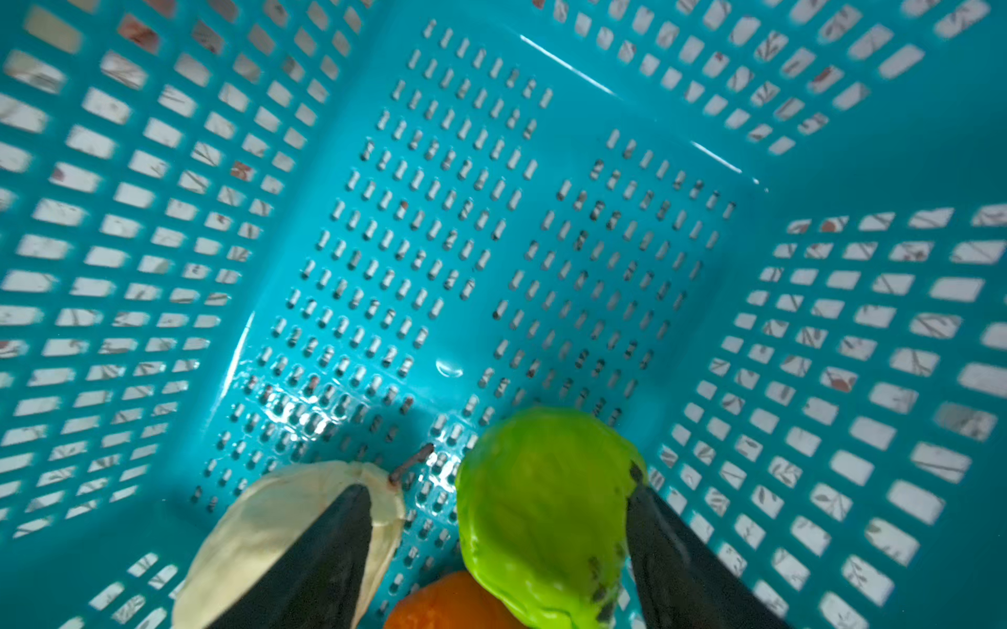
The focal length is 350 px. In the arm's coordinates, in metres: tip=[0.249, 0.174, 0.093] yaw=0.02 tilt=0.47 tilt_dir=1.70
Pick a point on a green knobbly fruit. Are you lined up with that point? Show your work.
Green knobbly fruit: at (539, 506)
Going straight down, the gripper lands at: (505, 415)
Offset right in the image ≈ 0.013 m
Offset up in the image ≈ -0.007 m
Image right, in the arm's axes = (cos(yaw), sin(yaw)) = (cos(0.02), sin(0.02)) = (1.000, 0.020)
Image up, in the arm's axes = (-sin(yaw), cos(yaw)) = (-0.020, 1.000)
Move = offset right × image right + offset up × image up = 0.013 × (1.000, 0.020) + (-0.007) × (-0.020, 1.000) = (0.013, -0.007) m
Goal = tip + move = (0.249, 0.174) + (0.013, -0.007) = (0.262, 0.167) m
Length of the move = √(0.013² + (-0.007)²) = 0.015 m
Lined up (within 0.02 m)? 0.015 < 0.02, so yes
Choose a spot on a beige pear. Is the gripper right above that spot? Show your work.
Beige pear: at (272, 523)
Going straight down, the gripper lands at: (505, 415)
Offset right in the image ≈ -0.081 m
Offset up in the image ≈ -0.022 m
Image right, in the arm's axes = (cos(yaw), sin(yaw)) = (cos(0.02), sin(0.02)) = (1.000, 0.020)
Image up, in the arm's axes = (-sin(yaw), cos(yaw)) = (-0.020, 1.000)
Move = offset right × image right + offset up × image up = -0.081 × (1.000, 0.020) + (-0.022) × (-0.020, 1.000) = (-0.081, -0.024) m
Goal = tip + move = (0.249, 0.174) + (-0.081, -0.024) = (0.168, 0.150) m
Length of the move = √((-0.081)² + (-0.024)²) = 0.084 m
Lined up (within 0.02 m)? 0.084 ≥ 0.02, so no
